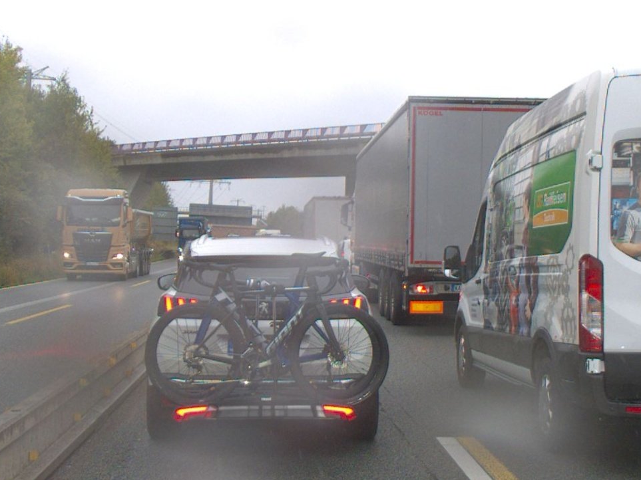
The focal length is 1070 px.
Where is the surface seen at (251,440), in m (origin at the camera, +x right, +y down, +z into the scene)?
(-0.45, 1.26, 7.05)

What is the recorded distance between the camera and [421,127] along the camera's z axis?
18.3 m

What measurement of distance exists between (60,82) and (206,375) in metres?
63.0

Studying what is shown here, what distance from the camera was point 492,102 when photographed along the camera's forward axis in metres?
18.5

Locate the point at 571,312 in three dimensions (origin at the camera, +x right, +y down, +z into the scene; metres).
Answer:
(1.78, 0.48, 7.60)

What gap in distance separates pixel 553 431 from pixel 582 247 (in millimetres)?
1351

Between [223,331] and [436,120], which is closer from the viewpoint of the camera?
[223,331]

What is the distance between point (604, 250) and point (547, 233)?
4.27 ft

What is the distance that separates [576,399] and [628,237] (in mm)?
1152

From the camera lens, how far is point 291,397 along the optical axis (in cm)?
711

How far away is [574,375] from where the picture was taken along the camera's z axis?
7.55 metres

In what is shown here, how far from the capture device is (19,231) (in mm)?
49433

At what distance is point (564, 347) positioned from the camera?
23.9 feet

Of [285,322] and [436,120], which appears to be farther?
[436,120]

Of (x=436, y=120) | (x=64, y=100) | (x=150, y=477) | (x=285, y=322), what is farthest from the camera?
(x=64, y=100)

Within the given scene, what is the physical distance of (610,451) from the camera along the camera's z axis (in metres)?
7.29

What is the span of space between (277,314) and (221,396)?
760 mm

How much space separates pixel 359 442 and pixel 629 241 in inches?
86.3

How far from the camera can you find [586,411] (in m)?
7.26

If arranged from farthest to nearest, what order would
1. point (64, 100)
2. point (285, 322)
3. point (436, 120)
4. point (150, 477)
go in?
point (64, 100) → point (436, 120) → point (285, 322) → point (150, 477)

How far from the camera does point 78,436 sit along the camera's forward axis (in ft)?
26.0

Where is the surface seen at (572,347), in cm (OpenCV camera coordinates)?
(170, 69, 724)
